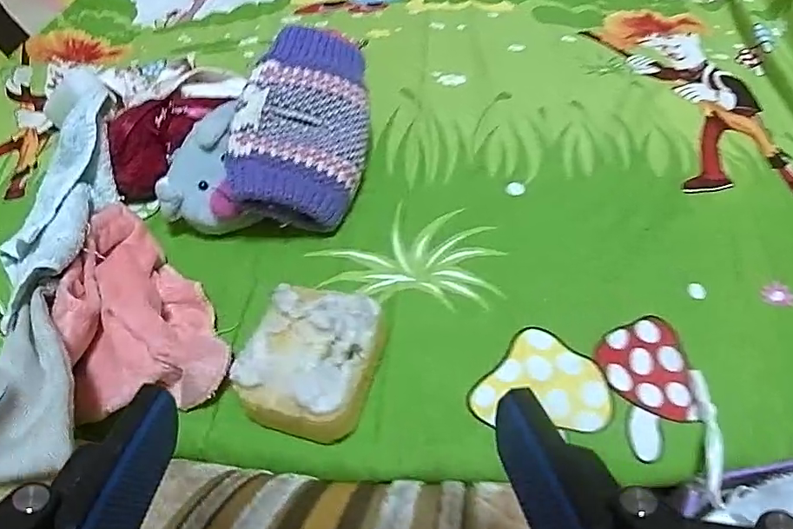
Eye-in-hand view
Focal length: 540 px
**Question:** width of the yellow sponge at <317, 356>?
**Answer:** Approximately 2.2 inches.

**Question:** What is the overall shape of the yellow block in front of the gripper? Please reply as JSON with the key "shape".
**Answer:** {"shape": "rounded square"}

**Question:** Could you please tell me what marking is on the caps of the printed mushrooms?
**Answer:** White spots

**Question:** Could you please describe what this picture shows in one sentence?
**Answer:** Two dark gripper fingers reach over a green sheet printed with cartoon figures, where a grey plush toy in a purple knit, several crumpled cloths and a yellow block with a fuzzy whitish top are lying.

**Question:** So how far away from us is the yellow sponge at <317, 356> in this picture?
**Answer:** It's roughly 8.7 inches from the lens.

